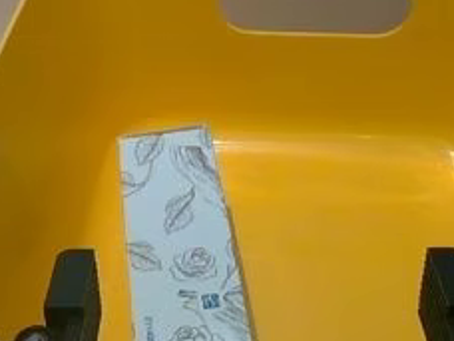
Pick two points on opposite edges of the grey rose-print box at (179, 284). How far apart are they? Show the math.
True size ≈ 3.3 cm
Edge pixels: (133, 292), (239, 276)
Size in pixels = √((239 - 133)² + (292 - 276)²) = 107 px
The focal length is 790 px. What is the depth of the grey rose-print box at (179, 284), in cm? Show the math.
Distance from the camera = focal length × true size / size in pixels = 790 × 3.3 / 107 = 24.4 cm
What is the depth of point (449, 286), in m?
0.159
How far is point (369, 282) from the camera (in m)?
0.321
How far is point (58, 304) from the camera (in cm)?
15.7
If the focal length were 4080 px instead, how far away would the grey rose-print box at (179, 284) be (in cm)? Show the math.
Distance from the camera = focal length × true size / size in pixels = 4080 × 3.3 / 107 = 125.8 cm
